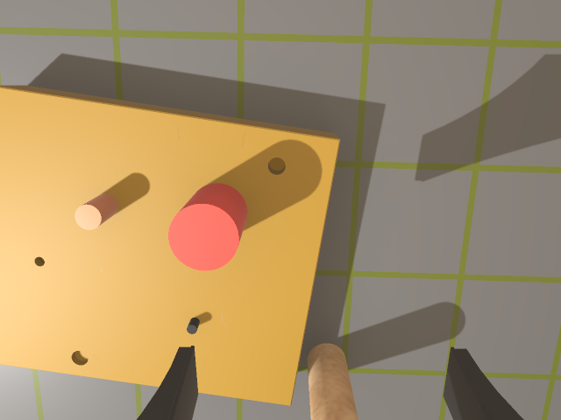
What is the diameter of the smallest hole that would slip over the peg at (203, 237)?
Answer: 1 in.
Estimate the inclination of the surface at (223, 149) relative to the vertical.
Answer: 90°.
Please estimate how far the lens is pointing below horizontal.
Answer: 75°.
